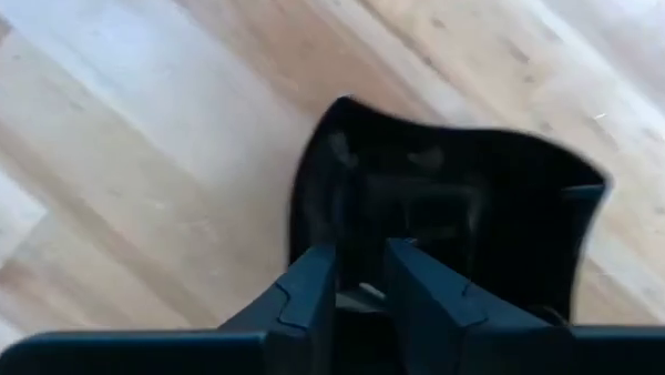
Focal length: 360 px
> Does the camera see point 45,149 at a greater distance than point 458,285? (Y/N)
Y
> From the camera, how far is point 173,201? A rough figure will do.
Around 13 cm
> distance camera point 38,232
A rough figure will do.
Around 13 cm
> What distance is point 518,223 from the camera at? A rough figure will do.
Around 13 cm
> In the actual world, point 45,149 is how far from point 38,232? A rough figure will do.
Around 3 cm
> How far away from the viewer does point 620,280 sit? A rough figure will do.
Around 14 cm
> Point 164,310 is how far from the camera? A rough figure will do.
Around 14 cm
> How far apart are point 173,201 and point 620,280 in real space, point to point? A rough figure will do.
Around 18 cm
